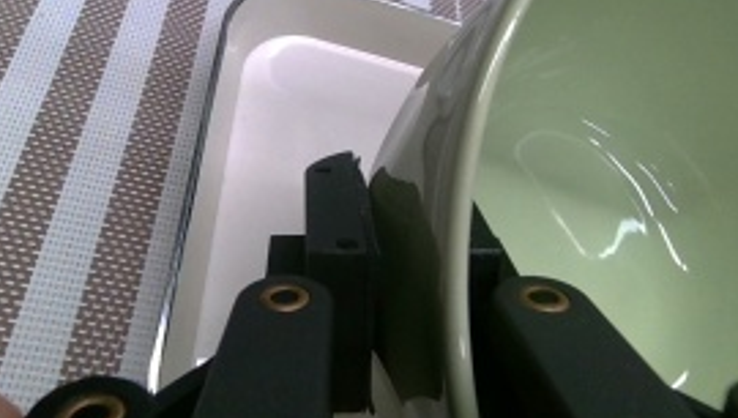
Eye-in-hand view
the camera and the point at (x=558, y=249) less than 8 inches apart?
yes
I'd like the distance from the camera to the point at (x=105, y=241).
5.2 inches
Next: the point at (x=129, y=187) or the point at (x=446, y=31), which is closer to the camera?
the point at (x=129, y=187)
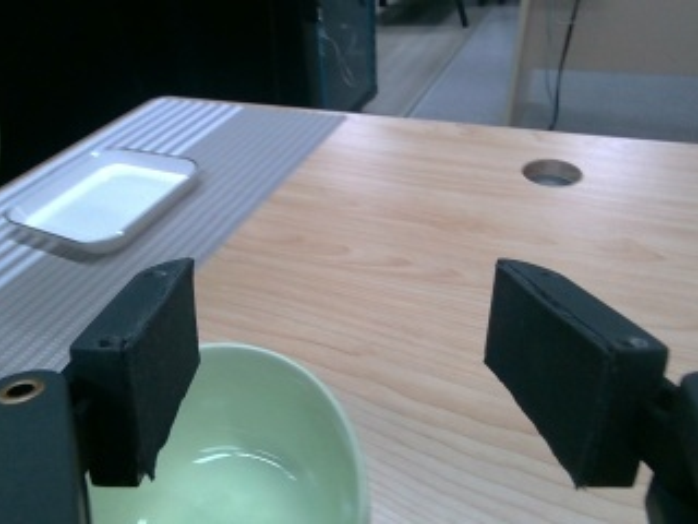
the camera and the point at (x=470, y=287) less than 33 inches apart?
yes
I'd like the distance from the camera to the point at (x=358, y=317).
12.7 inches
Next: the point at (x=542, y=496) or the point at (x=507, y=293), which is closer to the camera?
the point at (x=507, y=293)
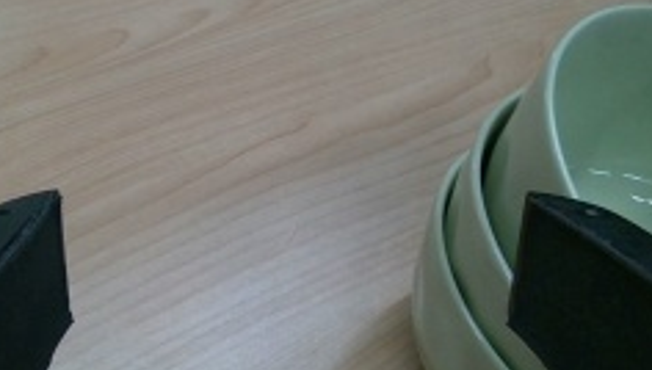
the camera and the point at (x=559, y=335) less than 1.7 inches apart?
no
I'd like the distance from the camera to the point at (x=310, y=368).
8.3 inches
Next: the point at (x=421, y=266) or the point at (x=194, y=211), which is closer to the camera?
the point at (x=421, y=266)
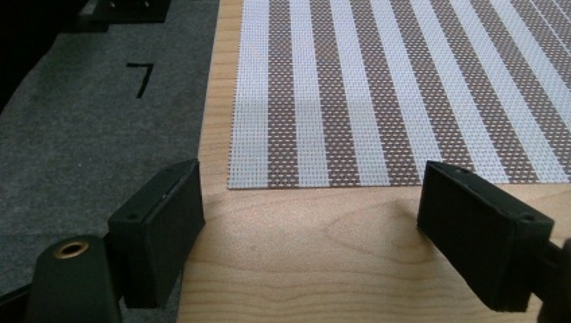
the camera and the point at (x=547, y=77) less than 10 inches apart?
yes
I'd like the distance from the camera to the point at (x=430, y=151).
4.5 inches
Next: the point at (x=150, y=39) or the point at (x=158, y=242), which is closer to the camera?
the point at (x=158, y=242)
